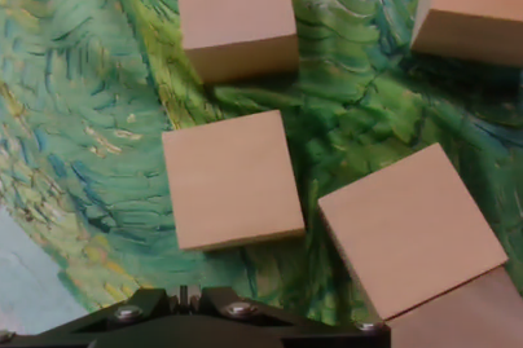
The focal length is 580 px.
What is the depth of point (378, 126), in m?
0.33
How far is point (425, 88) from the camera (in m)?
0.33
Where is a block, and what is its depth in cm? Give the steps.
Location: (234, 198)
Edges: (222, 122), (243, 243)
Span in pixels = √((243 − 222)² + (243 − 122)²) = 123 px
True span ≈ 6.0 cm
Depth = focal length × true span ÷ span in pixels = 580 × 6.0 ÷ 123 = 28.3 cm
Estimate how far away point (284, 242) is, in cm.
32.6
